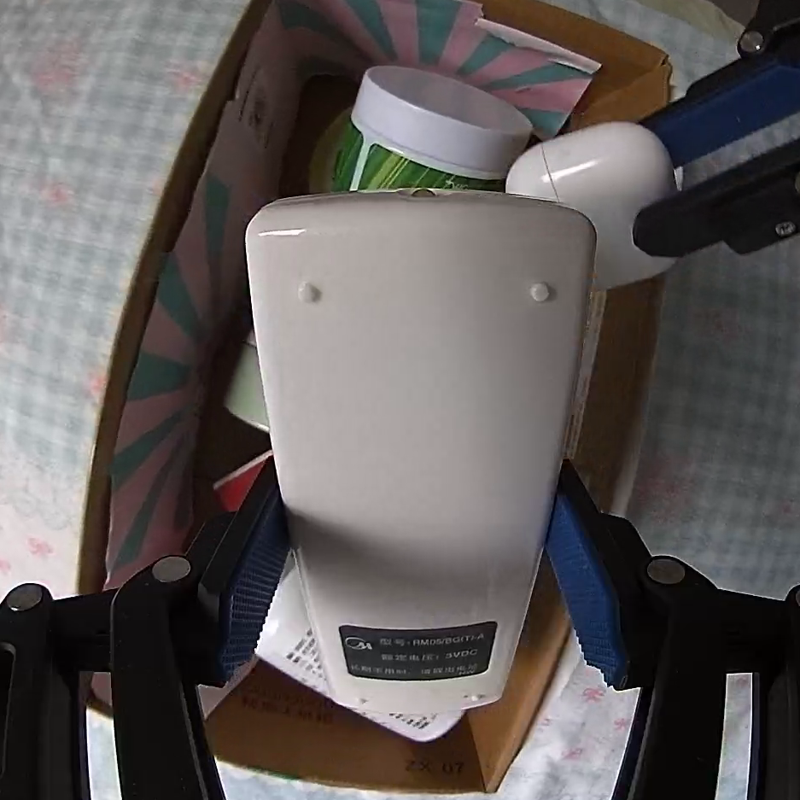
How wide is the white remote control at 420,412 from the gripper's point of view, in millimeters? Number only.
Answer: 53
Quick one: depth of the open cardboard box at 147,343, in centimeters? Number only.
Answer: 16.1
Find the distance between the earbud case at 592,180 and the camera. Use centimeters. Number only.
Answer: 10.7
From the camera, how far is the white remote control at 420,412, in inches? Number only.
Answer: 3.5
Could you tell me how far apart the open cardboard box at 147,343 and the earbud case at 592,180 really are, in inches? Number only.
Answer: 5.7
